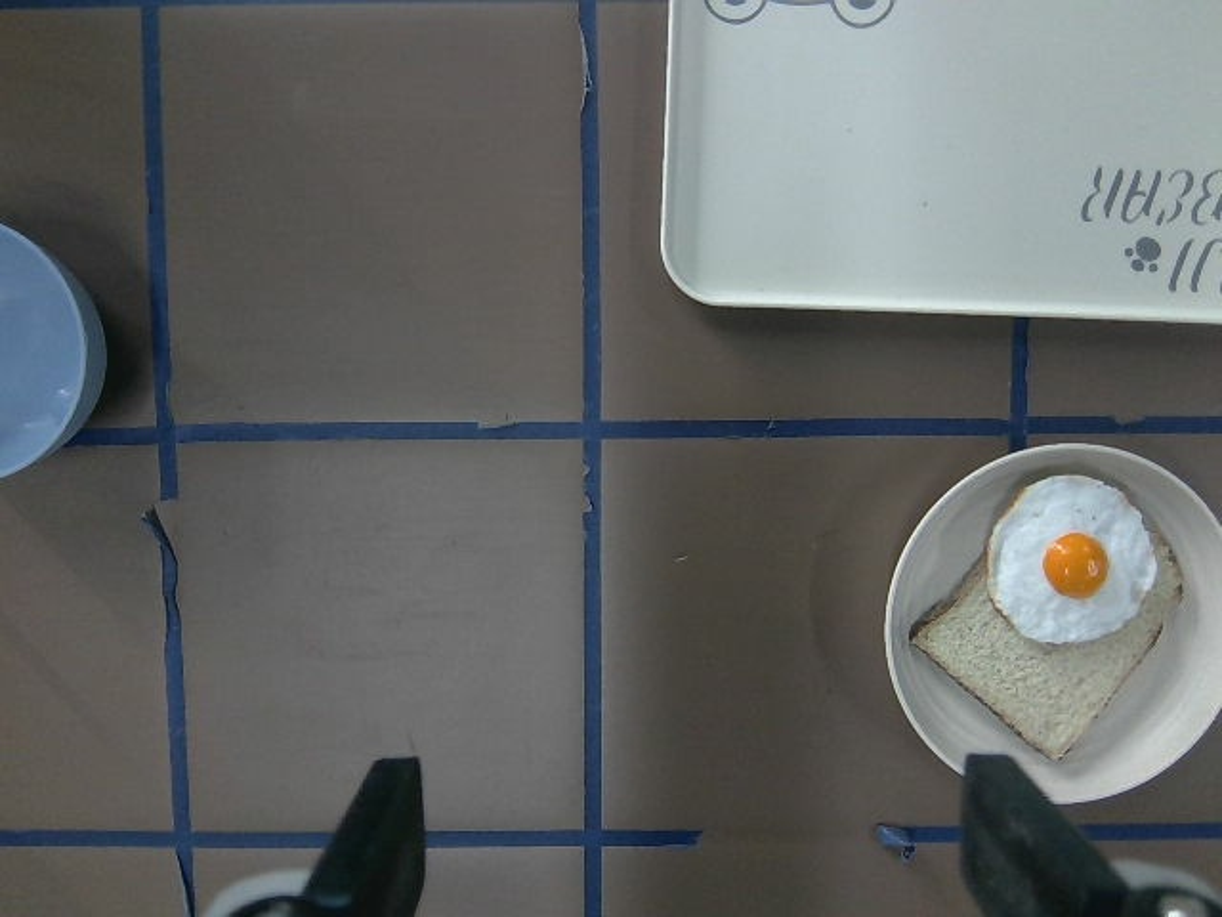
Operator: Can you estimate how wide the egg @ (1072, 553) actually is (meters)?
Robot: Close to 0.091 m.
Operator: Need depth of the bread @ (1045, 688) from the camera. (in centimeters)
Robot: Close to 49.2 cm.
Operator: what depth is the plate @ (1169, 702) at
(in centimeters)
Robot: Roughly 49.8 cm from the viewpoint.
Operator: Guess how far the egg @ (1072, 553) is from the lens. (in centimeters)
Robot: Its depth is about 47.4 cm.
